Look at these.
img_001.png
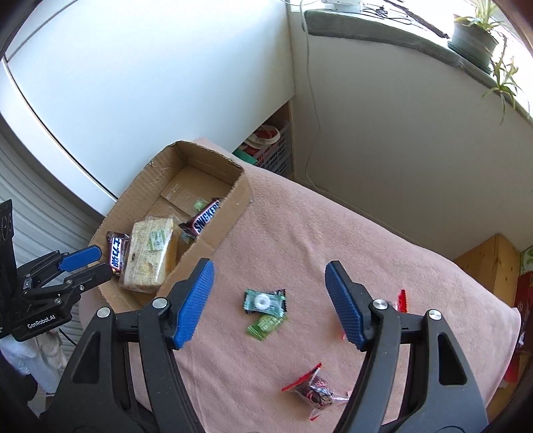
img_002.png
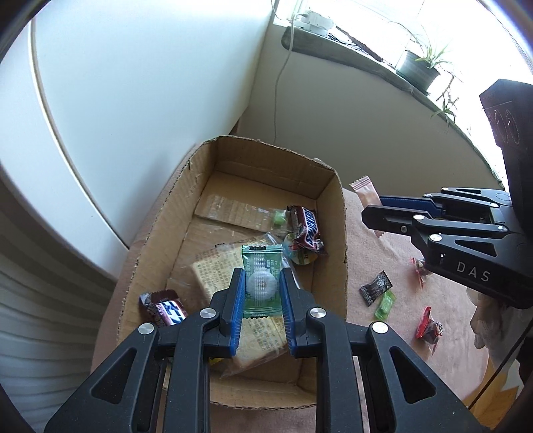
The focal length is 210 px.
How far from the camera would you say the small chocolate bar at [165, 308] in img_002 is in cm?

14.1

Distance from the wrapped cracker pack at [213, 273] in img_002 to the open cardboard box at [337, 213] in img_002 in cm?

14.5

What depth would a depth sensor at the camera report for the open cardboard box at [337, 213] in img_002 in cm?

21.8

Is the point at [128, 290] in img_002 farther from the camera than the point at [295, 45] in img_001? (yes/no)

no

